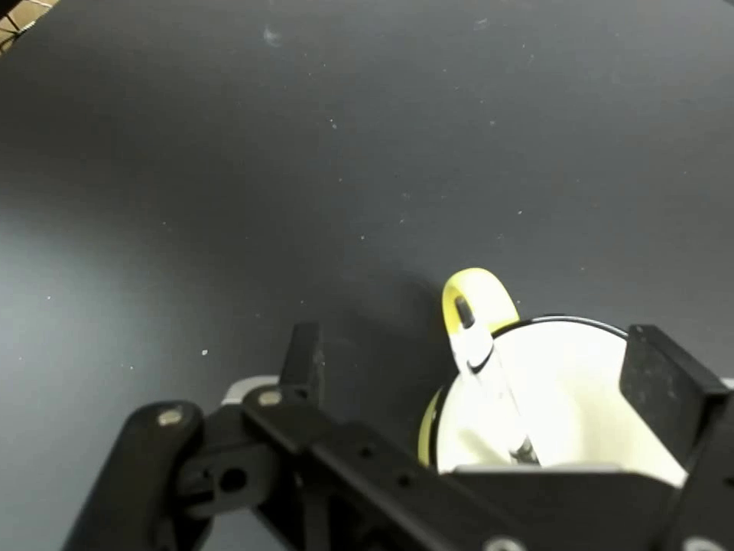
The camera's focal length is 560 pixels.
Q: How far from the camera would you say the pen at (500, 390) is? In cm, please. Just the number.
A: 19.5
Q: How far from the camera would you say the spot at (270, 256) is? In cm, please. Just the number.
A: 29.9
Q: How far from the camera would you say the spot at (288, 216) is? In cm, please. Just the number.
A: 30.6
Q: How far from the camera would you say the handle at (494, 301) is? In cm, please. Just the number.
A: 21.4
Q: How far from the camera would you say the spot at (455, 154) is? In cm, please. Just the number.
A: 32.0
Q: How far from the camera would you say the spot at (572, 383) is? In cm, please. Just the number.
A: 20.4
